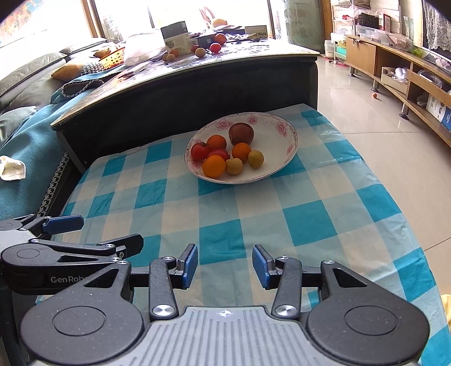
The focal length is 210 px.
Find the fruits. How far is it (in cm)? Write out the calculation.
Location: (225, 154)
Edge pixels: (210, 151), (229, 156)
Size in the image = sqrt((229 - 210)^2 + (156 - 151)^2) = 20 px
Real size ≈ 3.0 cm
Distance from the camera = focal length * real size / size in the image = 210 * 3.0 / 20 = 31.5 cm
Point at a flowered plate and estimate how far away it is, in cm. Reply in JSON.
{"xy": [279, 146], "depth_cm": 32.1}
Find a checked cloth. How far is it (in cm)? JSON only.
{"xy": [282, 213], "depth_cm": 25.7}
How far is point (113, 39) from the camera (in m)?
1.811
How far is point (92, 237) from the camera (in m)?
0.295
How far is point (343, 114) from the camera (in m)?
0.929
